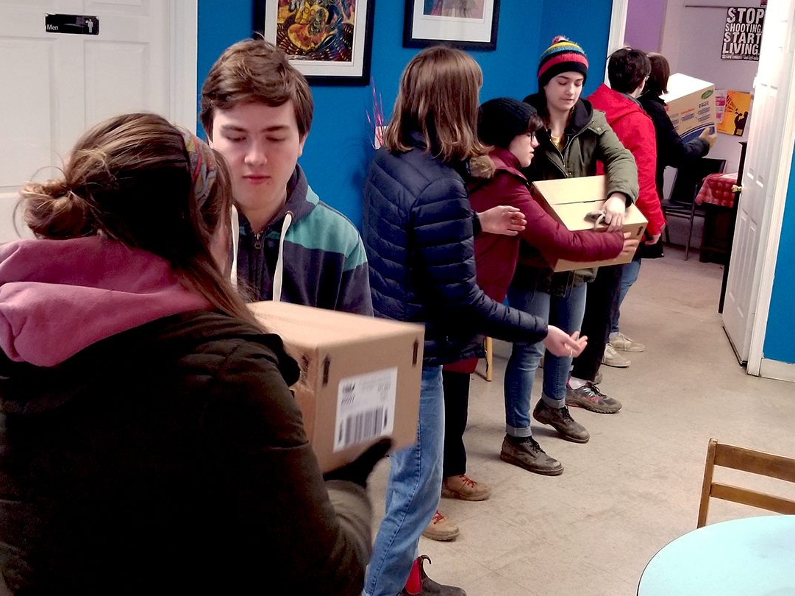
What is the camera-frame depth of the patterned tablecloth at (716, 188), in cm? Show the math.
Edge pixels: (695, 198), (733, 198)
Real size across the view: about 31.1 cm
Size in pixels = 733 - 695 = 38 px
Focal length: about 950 px
Depth = focal length * real size / size in pixels = 950 * 31.1 / 38 = 777.5 cm
